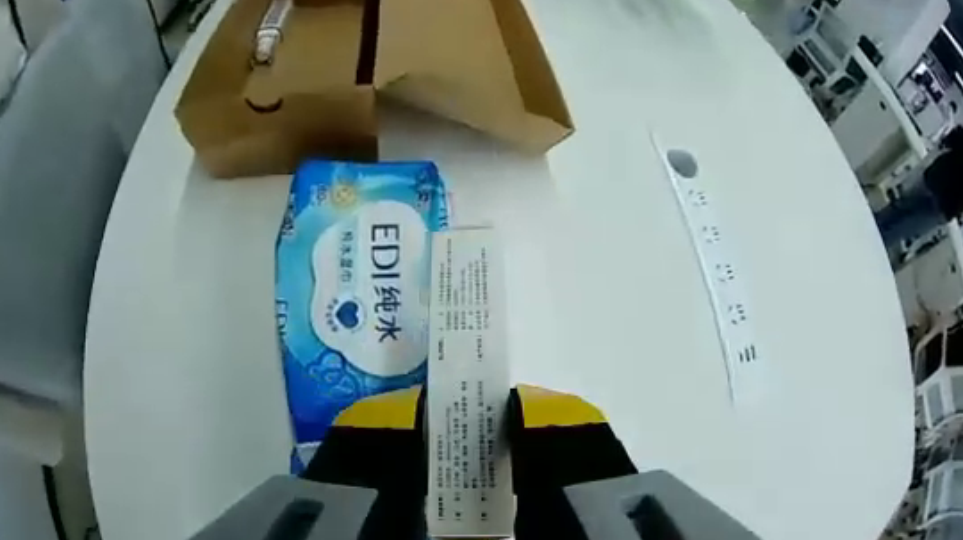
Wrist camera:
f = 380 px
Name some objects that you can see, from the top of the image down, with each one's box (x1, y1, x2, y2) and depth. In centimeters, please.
1. white power strip: [651, 130, 765, 405], 31.5 cm
2. blue wet wipes pack: [275, 160, 448, 444], 22.8 cm

